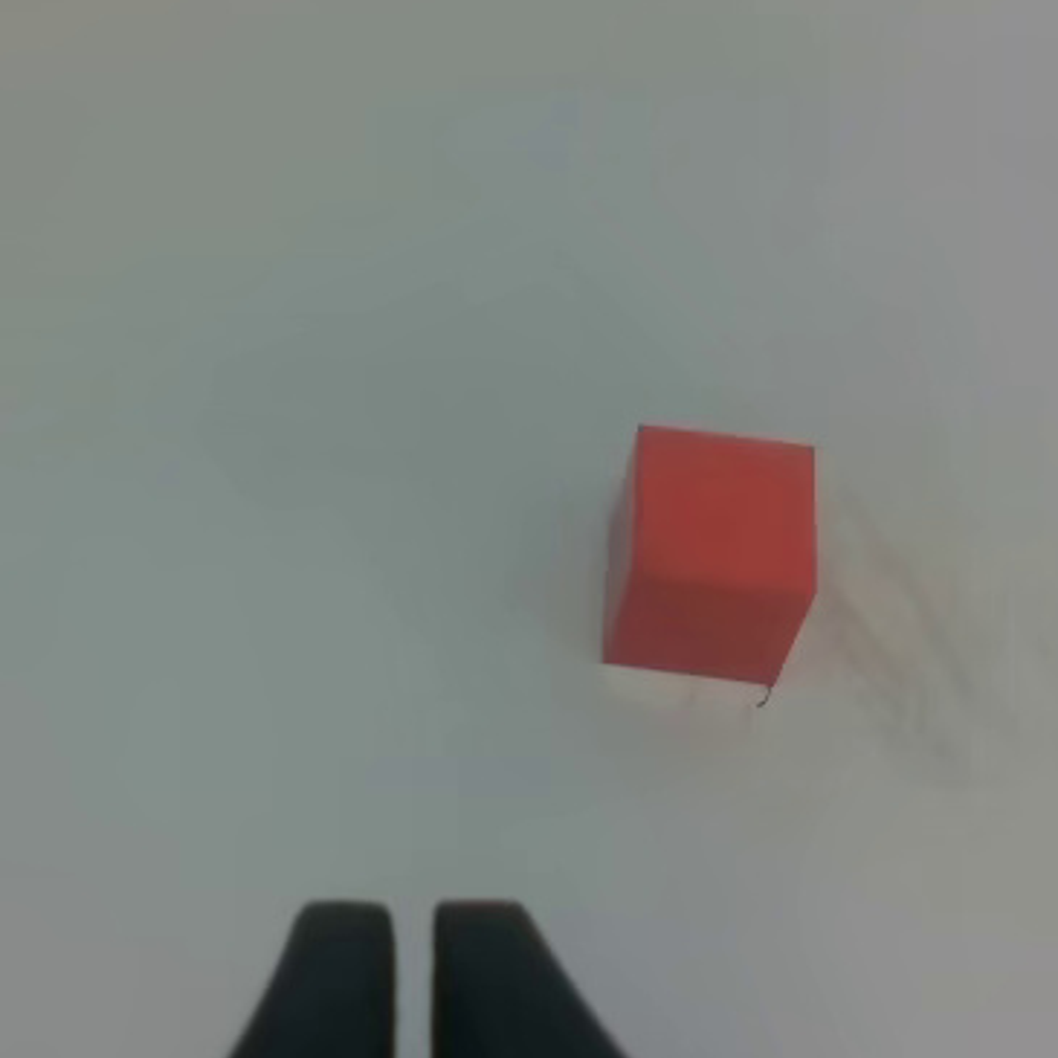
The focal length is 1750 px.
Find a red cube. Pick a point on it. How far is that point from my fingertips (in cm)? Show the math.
Where the fingertips would meet: at (428, 963), depth ≈ 12.4 cm
Red cube: at (711, 557), depth ≈ 36.3 cm
Ahead = object depth - fingertip depth = 36.3 - 12.4 = 23.9 cm
Right of the fingertips ≈ 6.5 cm
Down from the fingertips ≈ -2.5 cm
Straight-line distance = √(ahead² + right² + down²) = √(23.9² + 6.5² + (-2.5)²) = 24.9 cm
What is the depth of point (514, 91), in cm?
49.3
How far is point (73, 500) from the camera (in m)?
0.405
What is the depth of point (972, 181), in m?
0.485
